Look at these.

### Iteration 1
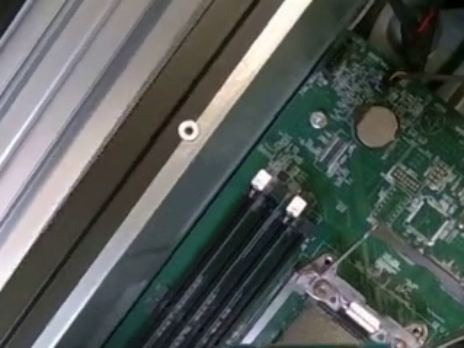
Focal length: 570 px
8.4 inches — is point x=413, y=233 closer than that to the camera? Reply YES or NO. NO

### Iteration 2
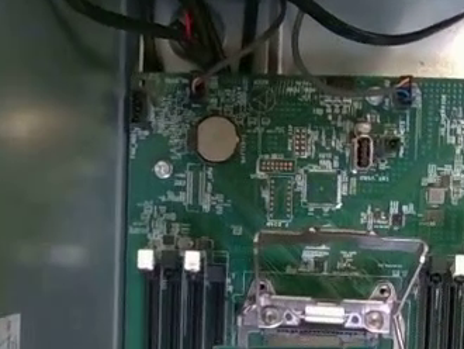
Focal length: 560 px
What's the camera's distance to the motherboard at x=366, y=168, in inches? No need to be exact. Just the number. 10
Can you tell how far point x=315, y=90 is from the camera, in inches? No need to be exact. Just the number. 10
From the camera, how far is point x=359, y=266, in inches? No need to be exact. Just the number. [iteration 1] 11

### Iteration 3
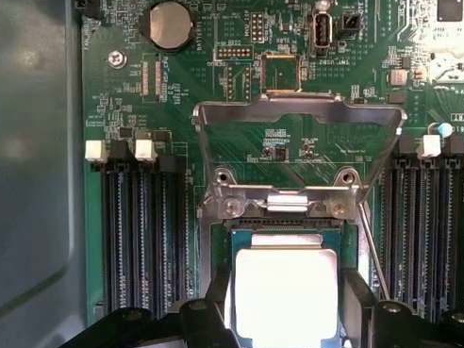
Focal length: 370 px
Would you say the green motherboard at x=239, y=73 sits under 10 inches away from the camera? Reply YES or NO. YES

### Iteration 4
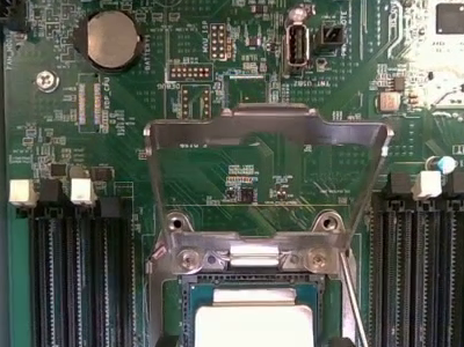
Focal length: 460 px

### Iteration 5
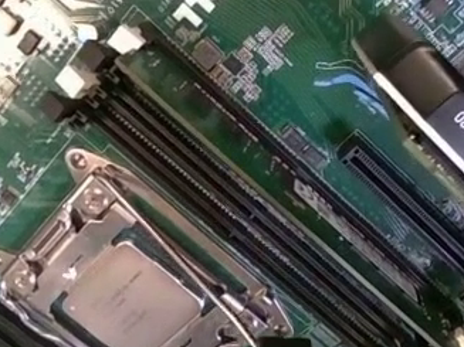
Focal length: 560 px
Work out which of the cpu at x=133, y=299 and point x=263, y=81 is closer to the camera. point x=263, y=81
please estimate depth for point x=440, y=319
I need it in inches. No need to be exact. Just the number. 7
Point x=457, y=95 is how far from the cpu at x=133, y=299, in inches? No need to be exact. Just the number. 6
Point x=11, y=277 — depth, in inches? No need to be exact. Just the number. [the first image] 5

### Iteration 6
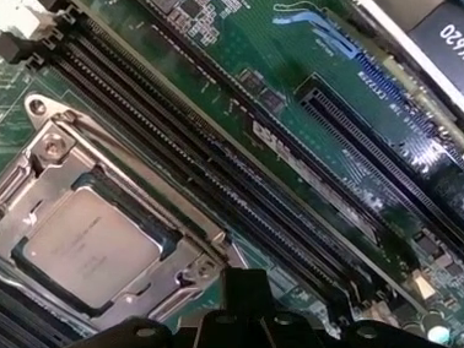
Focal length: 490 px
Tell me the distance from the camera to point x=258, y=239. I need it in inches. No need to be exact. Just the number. 7
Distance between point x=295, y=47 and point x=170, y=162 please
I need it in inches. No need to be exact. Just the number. 2
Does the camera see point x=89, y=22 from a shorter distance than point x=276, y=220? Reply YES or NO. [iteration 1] NO
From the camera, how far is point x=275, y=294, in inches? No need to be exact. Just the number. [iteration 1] 11
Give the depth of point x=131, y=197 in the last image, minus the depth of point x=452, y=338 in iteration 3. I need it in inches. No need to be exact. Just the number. 3
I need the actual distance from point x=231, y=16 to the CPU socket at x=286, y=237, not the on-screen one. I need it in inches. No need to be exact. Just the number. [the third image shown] 4
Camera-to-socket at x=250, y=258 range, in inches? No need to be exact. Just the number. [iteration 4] 6
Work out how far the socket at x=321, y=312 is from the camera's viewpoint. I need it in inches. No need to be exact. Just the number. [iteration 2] 9
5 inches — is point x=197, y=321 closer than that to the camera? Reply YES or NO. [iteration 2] NO
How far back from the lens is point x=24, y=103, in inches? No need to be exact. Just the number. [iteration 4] 7
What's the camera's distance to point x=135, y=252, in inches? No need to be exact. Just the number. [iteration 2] 10
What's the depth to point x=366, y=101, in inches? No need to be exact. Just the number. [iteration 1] 11
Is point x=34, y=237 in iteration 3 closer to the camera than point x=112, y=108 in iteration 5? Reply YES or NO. YES
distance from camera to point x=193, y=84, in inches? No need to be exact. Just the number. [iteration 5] 6
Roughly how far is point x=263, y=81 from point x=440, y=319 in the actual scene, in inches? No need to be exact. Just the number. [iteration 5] 4
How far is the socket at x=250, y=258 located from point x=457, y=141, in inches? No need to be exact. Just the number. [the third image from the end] 3
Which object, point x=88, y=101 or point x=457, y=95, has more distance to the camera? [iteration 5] point x=88, y=101
